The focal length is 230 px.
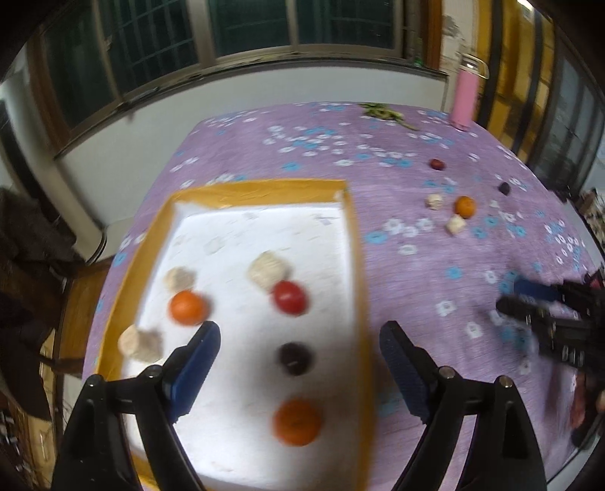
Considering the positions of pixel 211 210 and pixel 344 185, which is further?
pixel 211 210

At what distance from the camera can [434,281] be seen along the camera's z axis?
0.206 m

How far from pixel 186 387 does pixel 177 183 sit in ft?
1.192

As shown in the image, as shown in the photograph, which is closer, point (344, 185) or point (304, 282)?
point (304, 282)

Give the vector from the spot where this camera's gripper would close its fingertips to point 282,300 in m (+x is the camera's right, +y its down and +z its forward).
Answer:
(-0.013, -0.003, 0.053)

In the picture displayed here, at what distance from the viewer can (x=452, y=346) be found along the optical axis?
165 mm

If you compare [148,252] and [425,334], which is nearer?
[425,334]

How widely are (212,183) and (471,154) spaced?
53.3 cm

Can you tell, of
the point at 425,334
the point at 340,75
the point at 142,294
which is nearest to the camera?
the point at 425,334

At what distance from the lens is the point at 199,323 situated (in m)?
0.197

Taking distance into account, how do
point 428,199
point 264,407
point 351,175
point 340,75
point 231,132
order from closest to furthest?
point 264,407 < point 428,199 < point 351,175 < point 231,132 < point 340,75

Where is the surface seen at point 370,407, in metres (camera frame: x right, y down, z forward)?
(0.046, 0.095, 0.123)

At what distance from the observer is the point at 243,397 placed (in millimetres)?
157

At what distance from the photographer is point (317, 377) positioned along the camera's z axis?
0.165 metres

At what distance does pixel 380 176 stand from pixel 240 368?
1.001 ft

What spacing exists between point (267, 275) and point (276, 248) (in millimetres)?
55

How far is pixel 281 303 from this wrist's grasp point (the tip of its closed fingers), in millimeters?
55

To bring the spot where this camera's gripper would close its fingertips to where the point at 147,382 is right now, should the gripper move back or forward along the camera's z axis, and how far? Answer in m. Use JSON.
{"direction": "back", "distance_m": 0.070}

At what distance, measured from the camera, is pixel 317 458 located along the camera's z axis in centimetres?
12.4

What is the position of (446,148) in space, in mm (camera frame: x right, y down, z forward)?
(313, -237, 378)

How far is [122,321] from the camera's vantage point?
17.5cm

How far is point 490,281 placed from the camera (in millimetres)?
197

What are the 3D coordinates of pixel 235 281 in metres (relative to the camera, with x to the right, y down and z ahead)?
(-0.062, 0.022, 0.224)

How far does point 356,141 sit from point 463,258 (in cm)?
29.0

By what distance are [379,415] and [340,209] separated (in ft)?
0.730

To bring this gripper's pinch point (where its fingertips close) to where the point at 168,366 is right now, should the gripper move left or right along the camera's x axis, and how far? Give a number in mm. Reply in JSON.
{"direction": "left", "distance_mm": 49}

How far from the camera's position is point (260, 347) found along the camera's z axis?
0.183 metres
